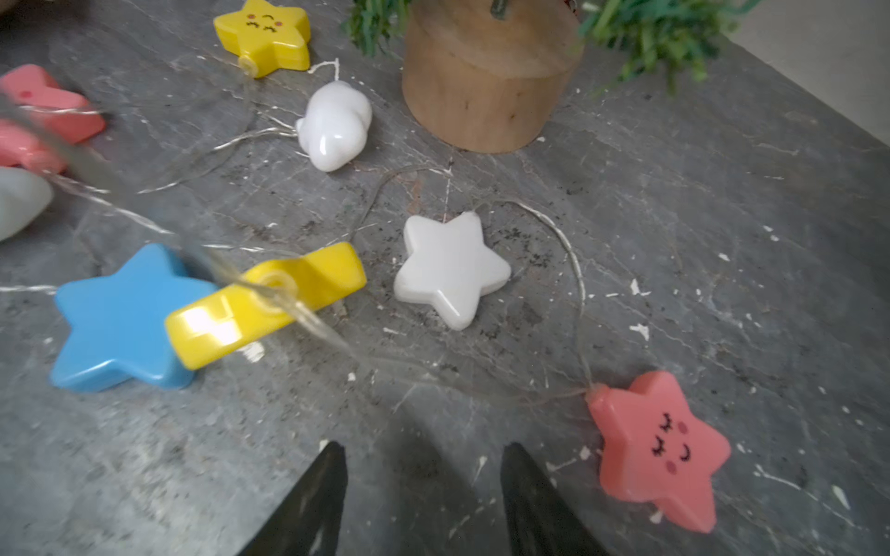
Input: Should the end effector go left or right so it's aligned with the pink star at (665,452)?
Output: For the pink star at (665,452), it's right.
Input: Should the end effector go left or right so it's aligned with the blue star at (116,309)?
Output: For the blue star at (116,309), it's left.
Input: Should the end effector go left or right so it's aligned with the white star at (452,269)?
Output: For the white star at (452,269), it's right.
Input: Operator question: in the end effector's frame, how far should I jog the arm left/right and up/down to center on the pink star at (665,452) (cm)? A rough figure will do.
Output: The sideways and vertical offset from the gripper's axis to the pink star at (665,452) is 10 cm right and 3 cm down.
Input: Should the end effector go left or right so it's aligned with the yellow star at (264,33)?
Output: For the yellow star at (264,33), it's left.
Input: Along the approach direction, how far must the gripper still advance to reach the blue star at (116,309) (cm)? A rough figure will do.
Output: Estimated 4 cm.
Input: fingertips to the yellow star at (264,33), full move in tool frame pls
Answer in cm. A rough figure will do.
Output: Move 10 cm left, 13 cm up and 17 cm forward.
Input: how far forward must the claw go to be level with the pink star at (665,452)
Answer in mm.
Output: 22 mm forward.
